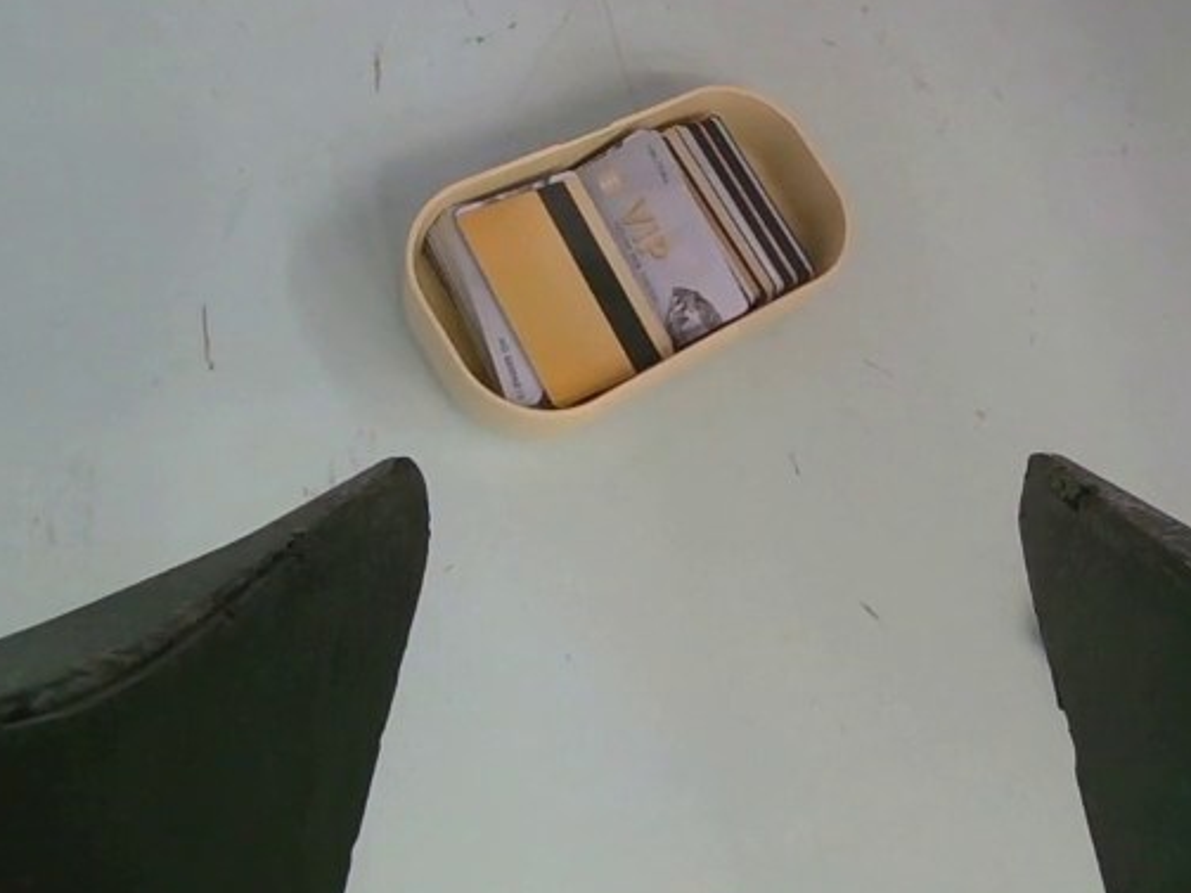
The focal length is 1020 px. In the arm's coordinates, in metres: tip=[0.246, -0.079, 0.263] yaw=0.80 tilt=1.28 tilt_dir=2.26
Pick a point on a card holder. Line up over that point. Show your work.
Card holder: pixel (780, 150)
Going straight down, the gripper lands at: (483, 650)
Error right in the picture ~ 0.109 m
Error up in the picture ~ 0.217 m
Picture right, in the arm's axes = (cos(yaw), sin(yaw)) = (cos(0.80), sin(0.80)) = (0.697, 0.717)
Picture up, in the arm's axes = (-sin(yaw), cos(yaw)) = (-0.717, 0.697)
Move = error right * picture right + error up * picture up = 0.109 * (0.697, 0.717) + 0.217 * (-0.717, 0.697) = (-0.080, 0.229) m
Target = tip + move = (0.246, -0.079) + (-0.080, 0.229) = (0.166, 0.150) m
Length of the move = sqrt((-0.080)**2 + 0.229**2) = 0.243 m
Lined up before moving (within 0.02 m)? 0.243 >= 0.02, so no
